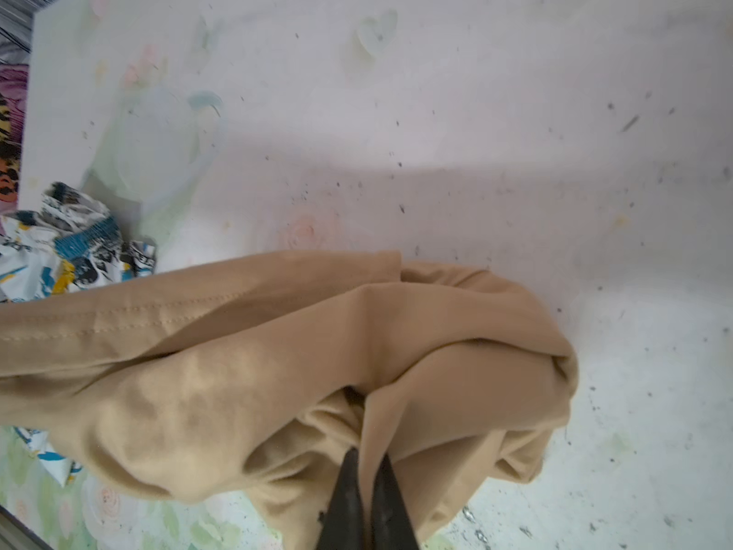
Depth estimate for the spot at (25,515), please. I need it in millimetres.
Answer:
416 mm
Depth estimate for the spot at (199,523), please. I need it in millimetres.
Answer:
281 mm
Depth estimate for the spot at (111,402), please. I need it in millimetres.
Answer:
109 mm
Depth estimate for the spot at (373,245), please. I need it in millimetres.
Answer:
231 mm
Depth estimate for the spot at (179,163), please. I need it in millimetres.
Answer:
329 mm
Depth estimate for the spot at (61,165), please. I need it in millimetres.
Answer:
430 mm
